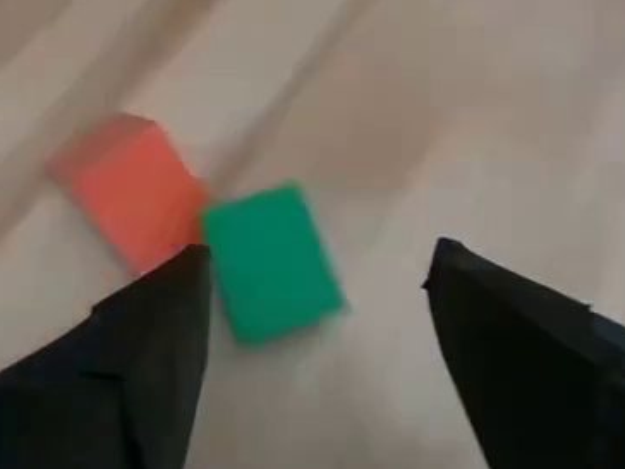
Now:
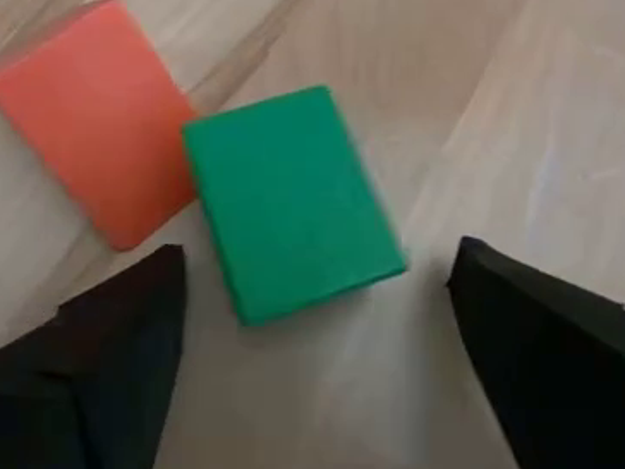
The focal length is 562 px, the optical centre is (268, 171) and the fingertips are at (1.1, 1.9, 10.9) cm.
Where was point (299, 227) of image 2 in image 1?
[276, 283]
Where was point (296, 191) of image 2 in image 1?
[275, 260]
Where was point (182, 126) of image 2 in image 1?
[200, 214]
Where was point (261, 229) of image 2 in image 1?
[252, 285]
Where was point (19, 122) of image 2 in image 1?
[81, 202]
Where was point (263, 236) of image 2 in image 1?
[253, 289]
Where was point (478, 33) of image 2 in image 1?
[417, 133]
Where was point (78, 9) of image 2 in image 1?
[125, 124]
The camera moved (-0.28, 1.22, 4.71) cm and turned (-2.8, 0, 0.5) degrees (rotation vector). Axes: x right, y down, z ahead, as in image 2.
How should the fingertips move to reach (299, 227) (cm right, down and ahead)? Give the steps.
Match in image 1: (276, 283)
Lens distortion: small
Without the rotation = (276, 283) rotated by (2.8, 0, -0.5) degrees = (277, 255)
Shift in y = 255 - 227 = 28 px
Pixels from centre = 255 - 171 = 84 px
Depth = (focal length * move down - pixels from centre * move ahead) / shift = (562 * 1.22 - 84 * 4.71) / 28 = (685.64 - 395.64) / 28 = 290 / 28 = 10.4 cm
Right of the camera = (x - centre x) * depth / focal length = (299 - 268) * 10.4 / 562 = 0.6 cm
Down from the camera = (y - centre y) * depth / focal length = (227 - 171) * 10.4 / 562 = 1.0 cm
From the fingertips = (right, down, depth) - fingertips = (0.6, 1.0, 10.4) - (1.1, 1.9, 10.9) = (-0.5, -0.9, -0.5) cm
Would closing now pinch that exact spot? yes
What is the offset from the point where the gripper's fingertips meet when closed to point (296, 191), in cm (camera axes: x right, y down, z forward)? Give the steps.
Match in image 1: (275, 260)
Lens distortion: small
Without the rotation = (275, 260) rotated by (2.8, 0, -0.5) degrees = (276, 232)
Shift in y = 232 - 191 = 41 px
Pixels from centre = 232 - 171 = 61 px
Depth = (focal length * move down - pixels from centre * move ahead) / shift = (562 * 1.22 - 61 * 4.71) / 41 = (685.64 - 287.31) / 41 = 398.33 / 41 = 9.7 cm
Right of the camera = (x - centre x) * depth / focal length = (296 - 268) * 9.7 / 562 = 0.5 cm
Down from the camera = (y - centre y) * depth / focal length = (191 - 171) * 9.7 / 562 = 0.3 cm
From the fingertips = (right, down, depth) - fingertips = (0.5, 0.3, 9.7) - (1.1, 1.9, 10.9) = (-0.6, -1.6, -1.2) cm
Would closing now pinch that exact spot? no
